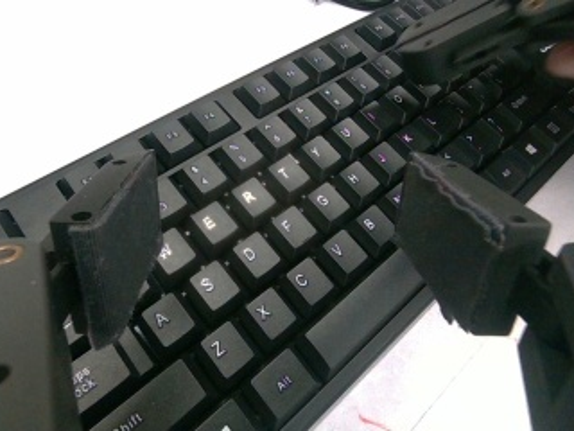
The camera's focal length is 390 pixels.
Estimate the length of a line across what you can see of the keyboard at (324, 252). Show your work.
Actual span ≈ 13.1 cm
Edge pixels: (237, 80), (376, 356)
Apparent span = √((376 − 237)² + (356 − 80)²) = 309 px
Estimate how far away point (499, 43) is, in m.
0.16
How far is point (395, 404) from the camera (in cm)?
14.3
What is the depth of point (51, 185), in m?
0.14
